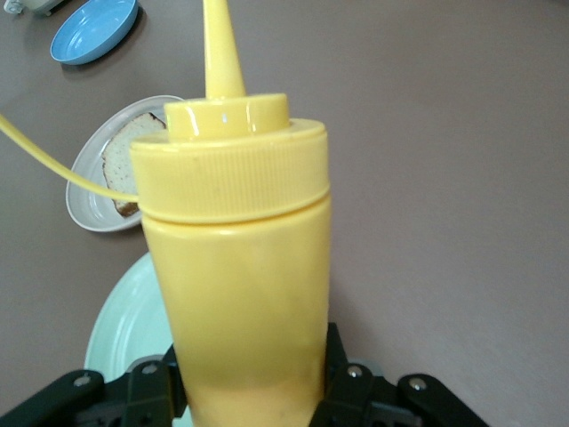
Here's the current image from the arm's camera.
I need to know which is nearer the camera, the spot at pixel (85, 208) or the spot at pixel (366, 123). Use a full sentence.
Out of the spot at pixel (85, 208) and the spot at pixel (366, 123), closest to the camera is the spot at pixel (366, 123).
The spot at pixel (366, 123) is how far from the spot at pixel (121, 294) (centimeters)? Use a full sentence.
Between the spot at pixel (121, 294) and the spot at pixel (366, 123), the distance is 30 cm.
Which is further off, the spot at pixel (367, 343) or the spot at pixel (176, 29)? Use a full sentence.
When the spot at pixel (367, 343) and the spot at pixel (176, 29) are compared by camera distance, the farther is the spot at pixel (176, 29).
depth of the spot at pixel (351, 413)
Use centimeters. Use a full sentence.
The distance from the camera to the spot at pixel (351, 413) comes out to 9 cm.
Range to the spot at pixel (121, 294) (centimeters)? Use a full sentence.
The range from the camera to the spot at pixel (121, 294) is 34 cm.
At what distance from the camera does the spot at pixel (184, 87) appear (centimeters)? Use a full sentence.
In this image, the depth of the spot at pixel (184, 87) is roughly 49 cm.
